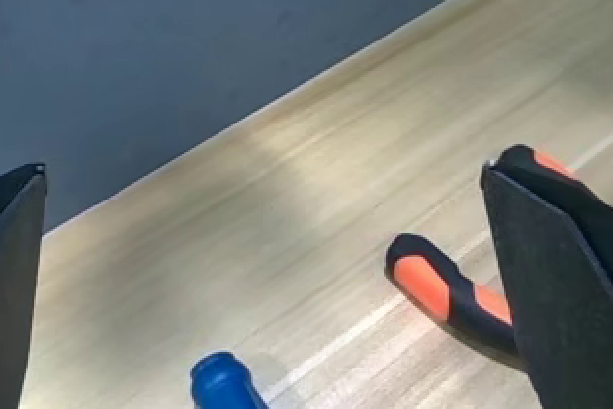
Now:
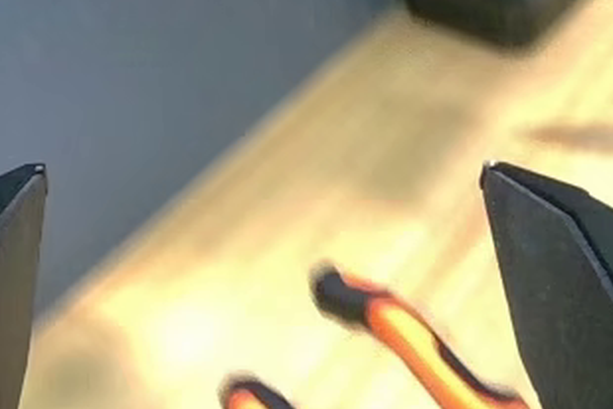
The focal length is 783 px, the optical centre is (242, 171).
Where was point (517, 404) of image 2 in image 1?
out of view
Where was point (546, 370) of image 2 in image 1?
on the gripper
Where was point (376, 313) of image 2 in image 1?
hidden
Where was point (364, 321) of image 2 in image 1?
hidden
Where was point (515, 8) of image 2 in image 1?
out of view
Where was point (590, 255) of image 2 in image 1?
on the gripper
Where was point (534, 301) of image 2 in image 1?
on the gripper
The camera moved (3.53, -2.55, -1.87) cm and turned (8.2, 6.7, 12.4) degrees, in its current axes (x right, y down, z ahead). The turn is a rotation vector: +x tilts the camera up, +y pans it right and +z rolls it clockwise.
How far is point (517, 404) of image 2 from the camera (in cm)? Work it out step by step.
Same point in image 1: out of view, so can't triangulate
Estimated depth ≈ 27.4 cm
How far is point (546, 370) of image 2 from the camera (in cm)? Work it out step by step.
Same point in image 1: it moves with the camera, so can't triangulate
Estimated depth ≈ 10.7 cm
